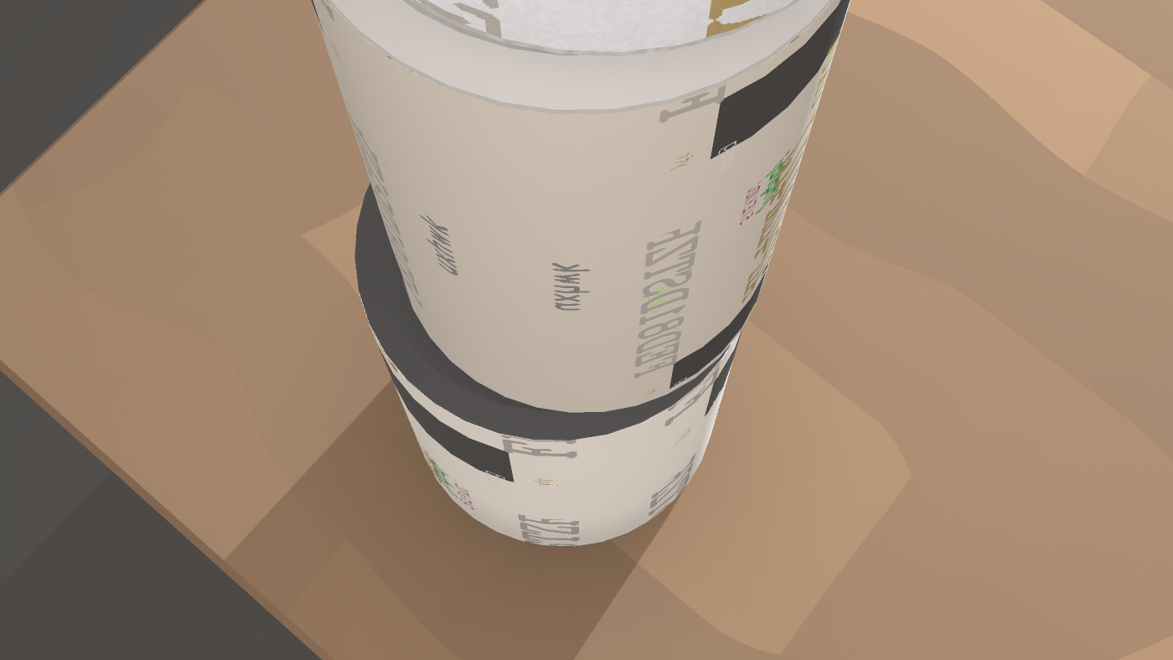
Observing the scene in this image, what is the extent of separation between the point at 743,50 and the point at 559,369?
9.3 cm

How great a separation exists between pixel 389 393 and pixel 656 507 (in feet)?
0.245

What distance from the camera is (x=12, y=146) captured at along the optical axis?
1.385 meters

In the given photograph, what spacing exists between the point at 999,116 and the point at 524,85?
280 millimetres

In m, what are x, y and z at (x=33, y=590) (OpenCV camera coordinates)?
(-0.453, 0.214, 1.257)

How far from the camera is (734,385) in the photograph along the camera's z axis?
0.384m

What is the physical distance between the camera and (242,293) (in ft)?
1.285

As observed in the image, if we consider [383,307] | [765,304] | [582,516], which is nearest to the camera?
[383,307]

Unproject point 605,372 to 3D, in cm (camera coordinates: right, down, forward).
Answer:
(0.3, 0.7, 24.1)

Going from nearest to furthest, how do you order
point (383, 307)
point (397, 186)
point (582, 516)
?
point (397, 186) < point (383, 307) < point (582, 516)

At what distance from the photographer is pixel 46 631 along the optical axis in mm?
1246

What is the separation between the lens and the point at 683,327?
0.232m

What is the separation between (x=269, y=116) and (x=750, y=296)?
200 millimetres

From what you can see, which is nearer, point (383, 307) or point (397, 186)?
point (397, 186)

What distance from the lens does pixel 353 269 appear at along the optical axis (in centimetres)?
39.4

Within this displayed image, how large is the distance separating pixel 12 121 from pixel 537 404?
1.259 metres

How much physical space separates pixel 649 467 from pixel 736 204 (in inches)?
4.94

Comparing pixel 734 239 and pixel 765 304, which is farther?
pixel 765 304

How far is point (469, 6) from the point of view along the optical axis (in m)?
0.144

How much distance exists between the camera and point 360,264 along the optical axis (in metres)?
0.280

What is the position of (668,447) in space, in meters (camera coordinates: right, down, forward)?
(0.016, 0.023, 0.304)

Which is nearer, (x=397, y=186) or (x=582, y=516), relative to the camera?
(x=397, y=186)

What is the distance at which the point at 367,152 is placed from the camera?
20.1 cm
